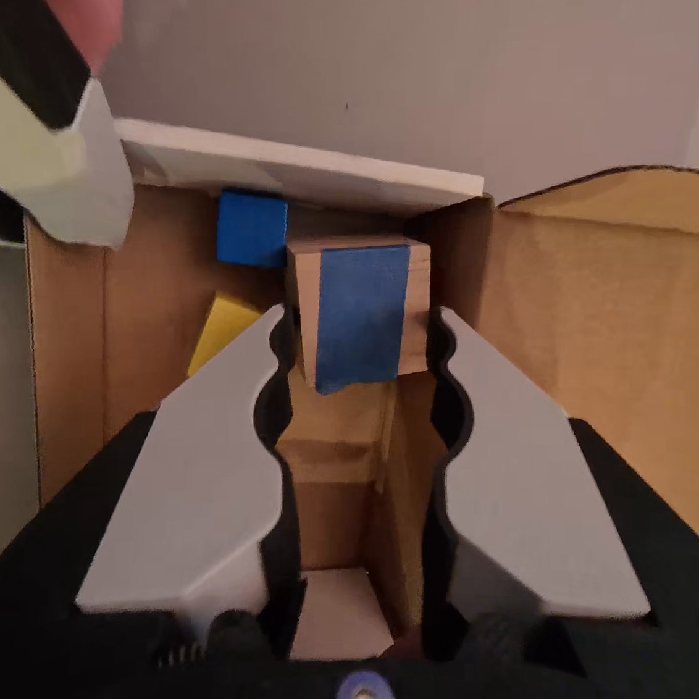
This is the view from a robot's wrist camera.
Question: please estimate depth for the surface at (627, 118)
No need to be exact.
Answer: 19 cm

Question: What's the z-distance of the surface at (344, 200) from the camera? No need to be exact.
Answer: 15 cm

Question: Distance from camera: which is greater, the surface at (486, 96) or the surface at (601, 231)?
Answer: the surface at (486, 96)

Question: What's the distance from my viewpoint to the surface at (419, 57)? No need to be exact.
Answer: 17 cm

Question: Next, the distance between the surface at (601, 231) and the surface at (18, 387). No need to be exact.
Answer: 19 cm

